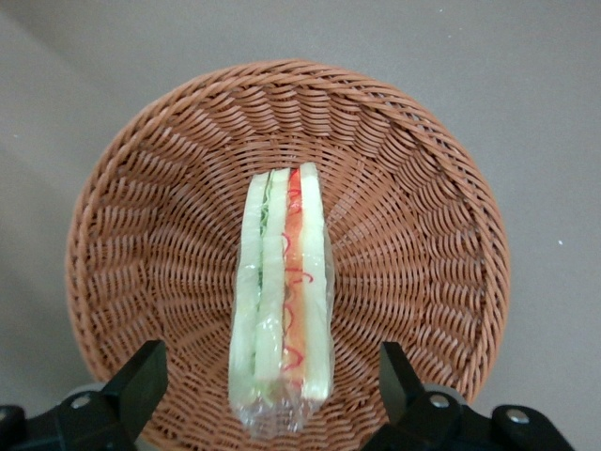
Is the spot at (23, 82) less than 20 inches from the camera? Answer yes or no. Yes.
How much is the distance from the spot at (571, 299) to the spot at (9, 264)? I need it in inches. 18.0
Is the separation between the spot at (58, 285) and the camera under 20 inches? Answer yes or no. Yes.
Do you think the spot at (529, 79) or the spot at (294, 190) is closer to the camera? spot at (294, 190)
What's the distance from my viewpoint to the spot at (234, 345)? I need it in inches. 7.1
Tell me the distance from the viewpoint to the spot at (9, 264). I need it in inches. 11.9
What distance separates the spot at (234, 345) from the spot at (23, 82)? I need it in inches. 10.6
